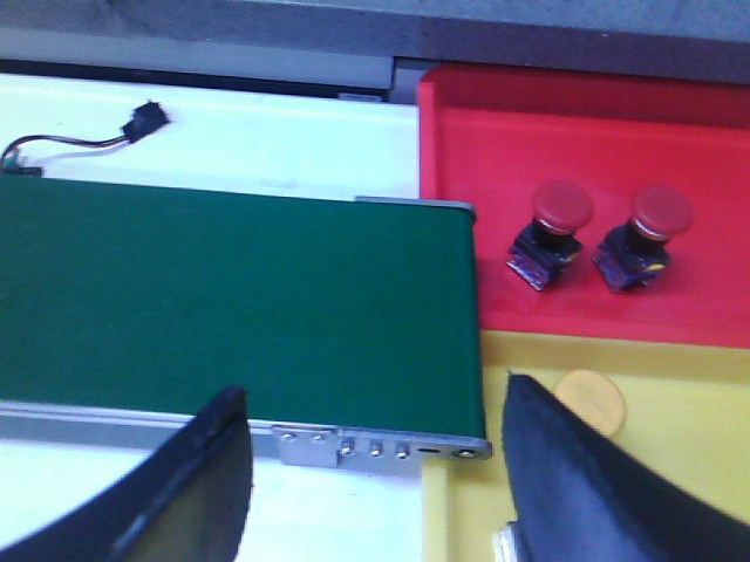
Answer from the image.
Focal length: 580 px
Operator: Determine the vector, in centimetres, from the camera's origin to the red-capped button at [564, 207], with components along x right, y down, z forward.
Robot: (12.1, -3.8, 36.4)
